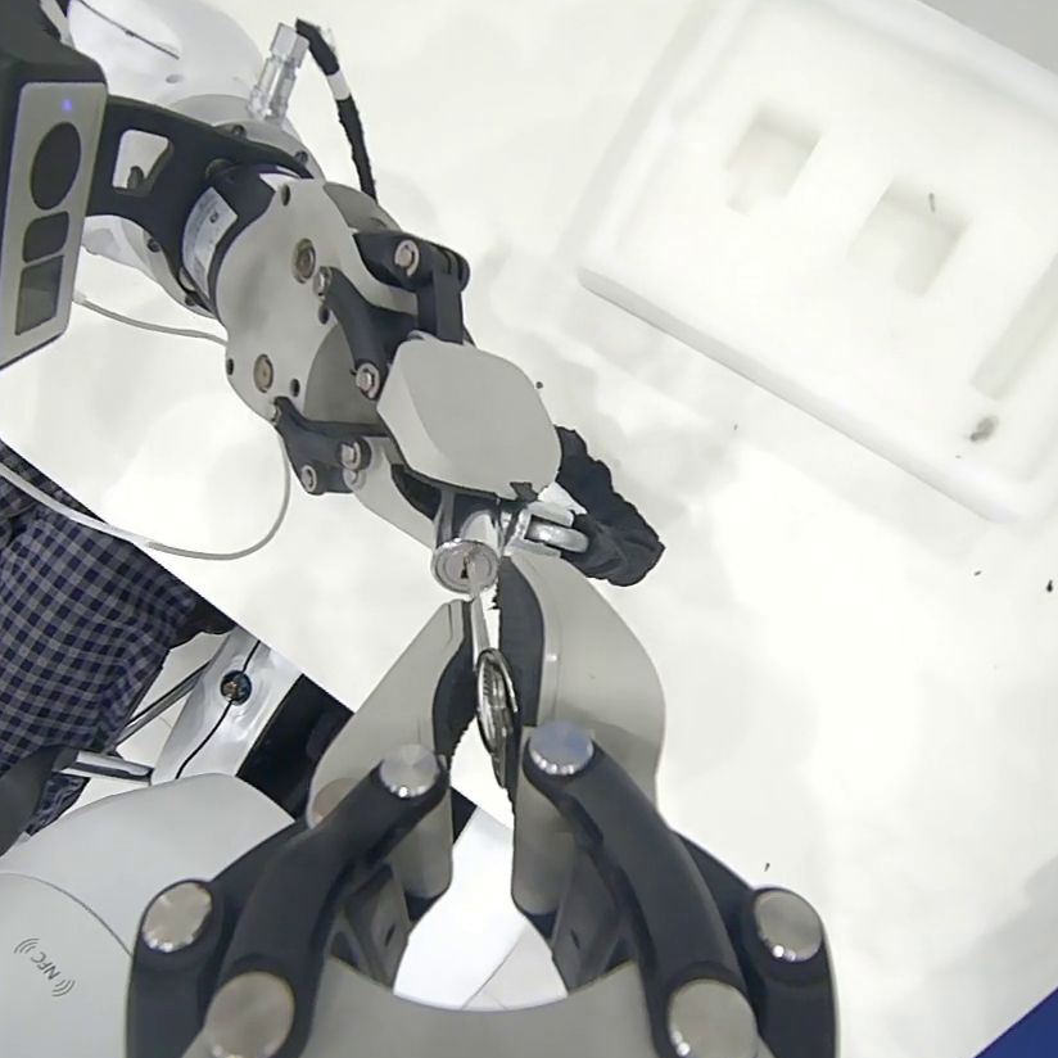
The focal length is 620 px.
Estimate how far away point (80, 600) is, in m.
0.639
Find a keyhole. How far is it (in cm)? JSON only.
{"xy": [461, 566], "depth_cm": 15.9}
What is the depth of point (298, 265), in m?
0.184
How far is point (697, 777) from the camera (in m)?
0.444
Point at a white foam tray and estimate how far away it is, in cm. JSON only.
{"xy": [831, 343], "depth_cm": 34.7}
